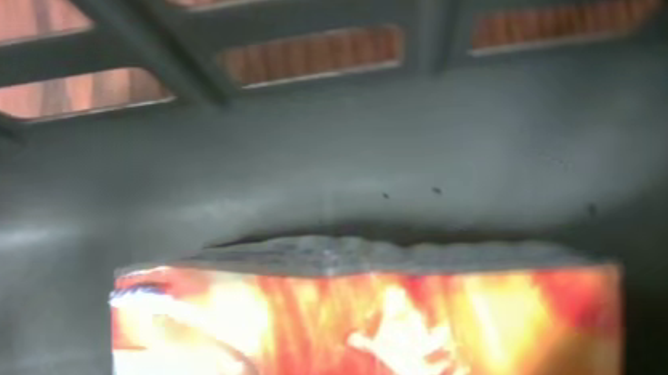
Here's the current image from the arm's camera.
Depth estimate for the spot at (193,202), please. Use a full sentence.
From the look of it, the spot at (193,202) is 10.4 cm from the camera.
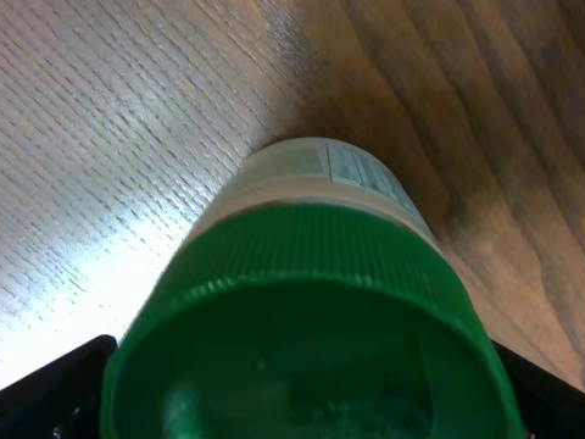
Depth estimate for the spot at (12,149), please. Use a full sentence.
From the look of it, the spot at (12,149) is 13.5 cm from the camera.
